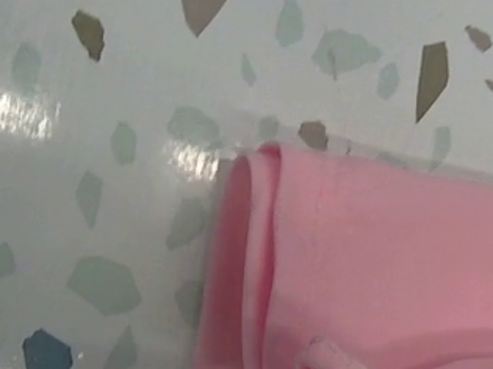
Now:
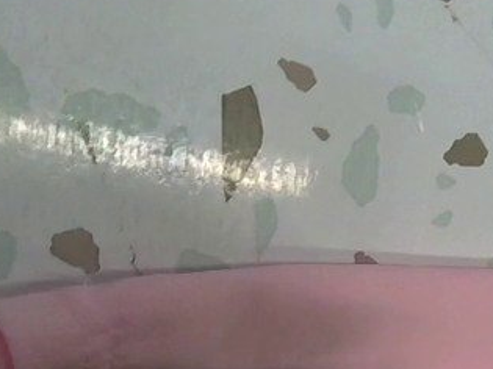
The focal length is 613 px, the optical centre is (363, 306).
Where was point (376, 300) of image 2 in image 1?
out of view
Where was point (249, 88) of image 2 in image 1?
[443, 43]
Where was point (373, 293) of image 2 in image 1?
out of view
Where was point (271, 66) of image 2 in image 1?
[460, 30]
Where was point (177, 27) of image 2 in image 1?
out of view
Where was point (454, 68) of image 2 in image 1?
out of view
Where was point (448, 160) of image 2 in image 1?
out of view
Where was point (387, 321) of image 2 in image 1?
out of view
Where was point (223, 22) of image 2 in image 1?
out of view
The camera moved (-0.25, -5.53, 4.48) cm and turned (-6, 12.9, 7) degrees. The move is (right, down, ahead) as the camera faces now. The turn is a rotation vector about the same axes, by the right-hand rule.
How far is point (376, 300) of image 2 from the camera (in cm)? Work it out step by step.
Match in image 1: out of view, so can't triangulate
Depth by eye ≈ 17.7 cm
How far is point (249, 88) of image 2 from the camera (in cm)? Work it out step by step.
Match in image 1: (443, 43)
Lens distortion: small
With the camera's turn undone = (443, 43) rotated by (6, -12.9, -7) degrees = (267, -37)
Disparity in y = -37 − 88 = -125 px
Pixels from centre = -37 − 306 = -343 px
Depth = (focal length × move down − pixels from centre × move ahead) / disparity = (613 × (-5.53) − (-343) × 4.48) / (-125) = (-3389.89 − (-1536.64)) / (-125) = -1853.25 / (-125) = 14.8 cm
